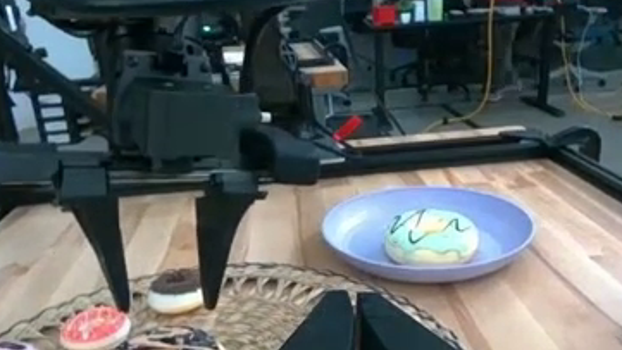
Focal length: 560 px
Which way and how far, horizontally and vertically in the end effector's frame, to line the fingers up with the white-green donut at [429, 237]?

right: 9.3 cm and down: 12.3 cm

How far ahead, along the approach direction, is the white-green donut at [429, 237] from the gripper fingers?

35.5 cm

